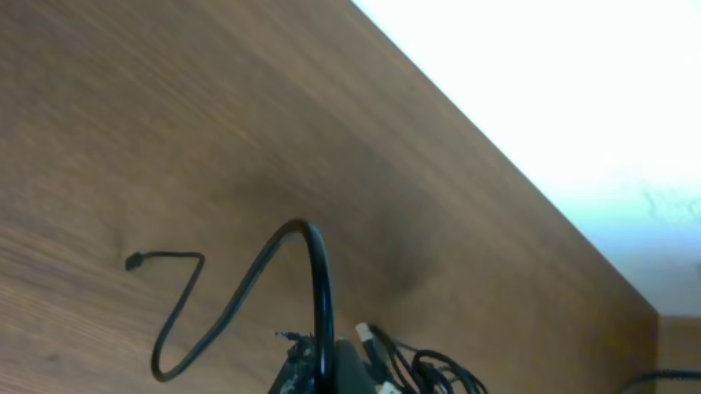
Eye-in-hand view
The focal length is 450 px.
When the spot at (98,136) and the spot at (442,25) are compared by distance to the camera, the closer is the spot at (98,136).
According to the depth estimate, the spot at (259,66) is forty-four centimetres from the camera.
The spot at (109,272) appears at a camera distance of thirty-three centimetres.
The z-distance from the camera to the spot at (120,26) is thirty-six centimetres.
